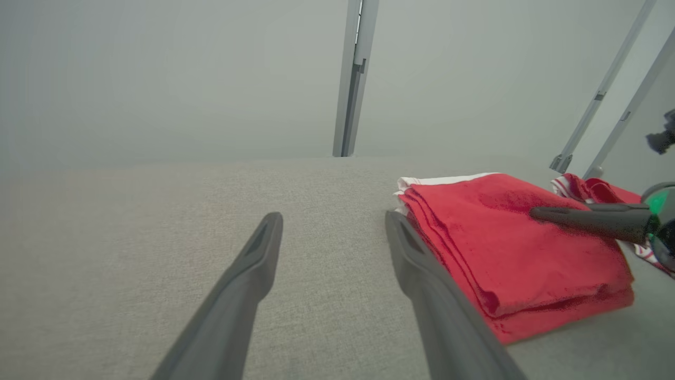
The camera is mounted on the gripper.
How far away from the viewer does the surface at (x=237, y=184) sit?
About 0.331 meters.

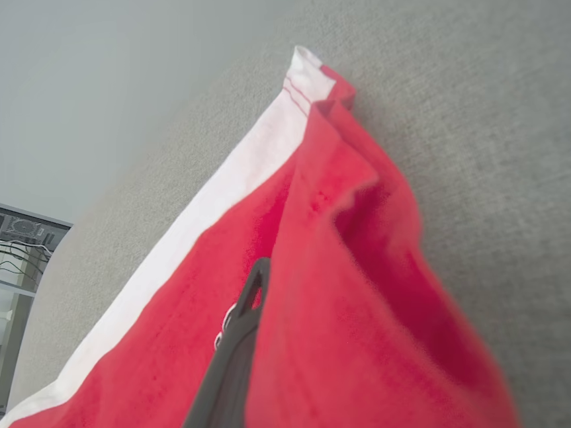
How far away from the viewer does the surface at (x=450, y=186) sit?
About 0.097 meters.

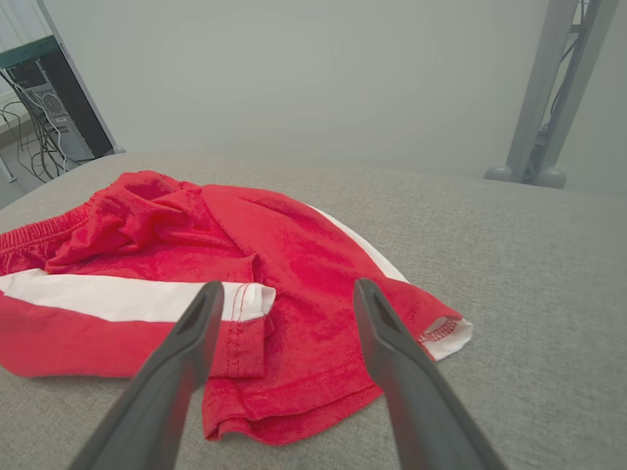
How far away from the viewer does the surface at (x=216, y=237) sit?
About 0.256 meters.

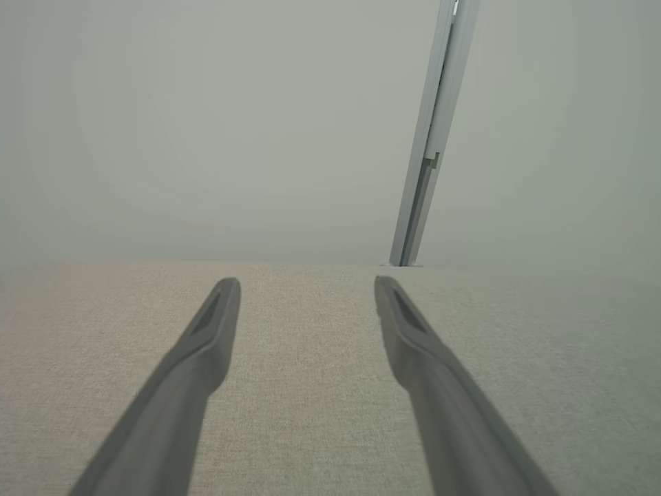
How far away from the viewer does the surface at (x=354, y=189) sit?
About 0.732 meters.

